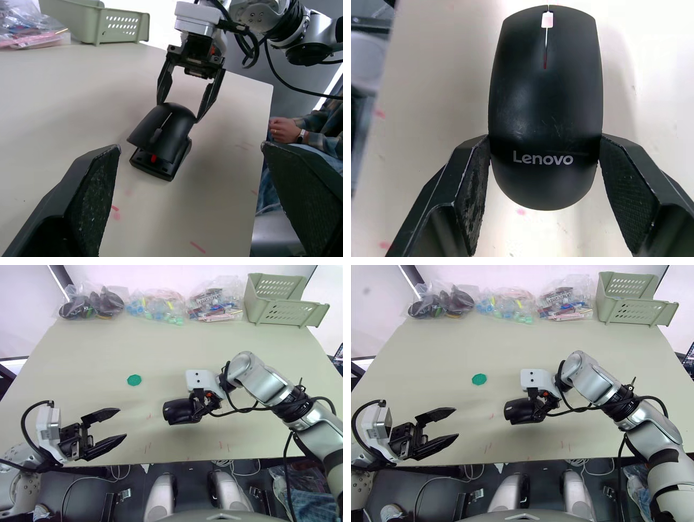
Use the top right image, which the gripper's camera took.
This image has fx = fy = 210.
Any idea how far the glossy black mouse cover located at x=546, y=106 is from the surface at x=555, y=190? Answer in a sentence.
I get 3.8 centimetres.

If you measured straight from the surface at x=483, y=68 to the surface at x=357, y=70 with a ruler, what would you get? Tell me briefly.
~25.9 centimetres

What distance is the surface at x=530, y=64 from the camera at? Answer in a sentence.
Its depth is about 9.8 centimetres.

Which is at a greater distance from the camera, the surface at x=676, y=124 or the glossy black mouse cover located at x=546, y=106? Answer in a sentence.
I'd go with the surface at x=676, y=124.

